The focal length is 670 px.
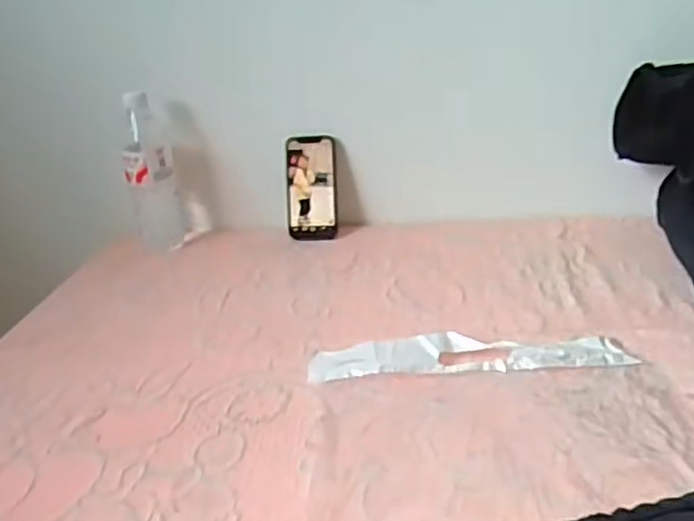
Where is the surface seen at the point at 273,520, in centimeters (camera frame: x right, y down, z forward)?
(-5.3, 18.8, 48.6)

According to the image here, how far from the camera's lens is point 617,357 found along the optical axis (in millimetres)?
620

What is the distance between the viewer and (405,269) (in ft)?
2.76

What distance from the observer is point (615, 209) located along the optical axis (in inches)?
41.57

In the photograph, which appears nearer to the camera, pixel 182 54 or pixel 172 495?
pixel 172 495

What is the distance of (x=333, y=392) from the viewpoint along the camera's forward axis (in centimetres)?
61.6

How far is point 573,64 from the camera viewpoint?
103.0 cm

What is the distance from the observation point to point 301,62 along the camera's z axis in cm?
100.3

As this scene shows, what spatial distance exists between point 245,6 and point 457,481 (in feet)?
2.36

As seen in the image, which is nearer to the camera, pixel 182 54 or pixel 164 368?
pixel 164 368

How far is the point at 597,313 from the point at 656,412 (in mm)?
176

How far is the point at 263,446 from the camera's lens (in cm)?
56.5

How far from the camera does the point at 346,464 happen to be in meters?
0.53

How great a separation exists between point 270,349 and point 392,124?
19.84 inches

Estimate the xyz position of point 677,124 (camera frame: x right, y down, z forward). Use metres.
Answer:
(0.331, -0.136, 0.673)

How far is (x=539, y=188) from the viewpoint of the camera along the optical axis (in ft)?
3.56

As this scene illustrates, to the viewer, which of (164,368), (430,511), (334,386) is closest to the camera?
(430,511)

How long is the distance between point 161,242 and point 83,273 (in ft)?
0.38

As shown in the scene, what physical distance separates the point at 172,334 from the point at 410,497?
0.37 meters

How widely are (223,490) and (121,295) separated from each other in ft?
1.36

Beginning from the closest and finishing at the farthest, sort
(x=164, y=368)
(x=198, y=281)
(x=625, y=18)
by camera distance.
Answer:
(x=164, y=368), (x=198, y=281), (x=625, y=18)

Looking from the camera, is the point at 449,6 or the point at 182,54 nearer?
the point at 182,54

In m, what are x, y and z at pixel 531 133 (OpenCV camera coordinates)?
(0.296, -0.204, 1.075)
